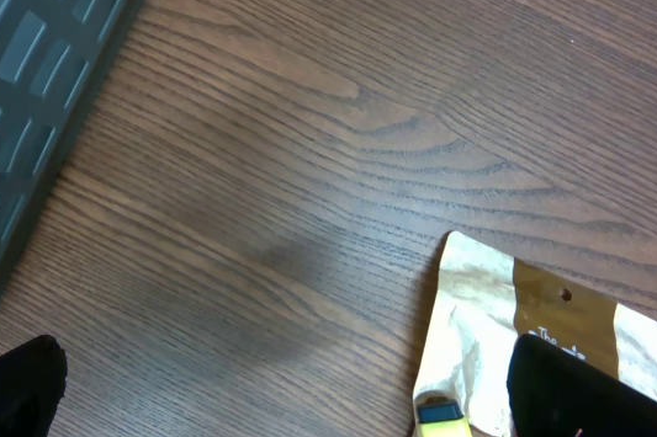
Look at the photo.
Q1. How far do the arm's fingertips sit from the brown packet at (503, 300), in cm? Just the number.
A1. 17.9

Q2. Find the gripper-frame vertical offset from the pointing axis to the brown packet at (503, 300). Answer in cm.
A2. down by 6.7

